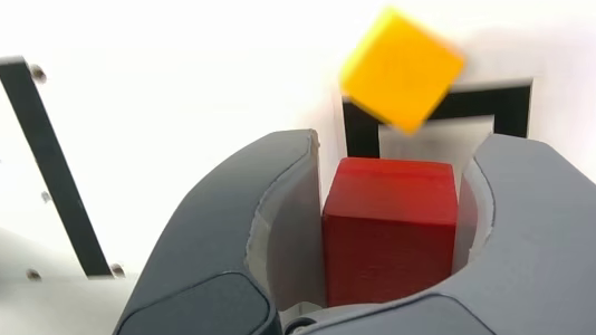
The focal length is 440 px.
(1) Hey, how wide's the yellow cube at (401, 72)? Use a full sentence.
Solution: The yellow cube at (401, 72) is roughly 4.2cm across.
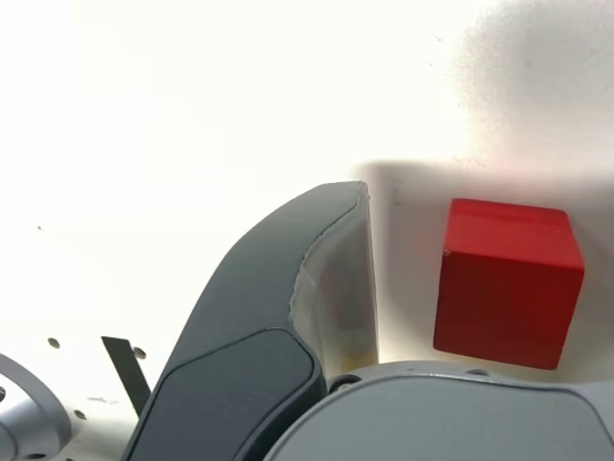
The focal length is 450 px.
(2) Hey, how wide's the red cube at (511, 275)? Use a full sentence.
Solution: The red cube at (511, 275) is roughly 4.0cm across.
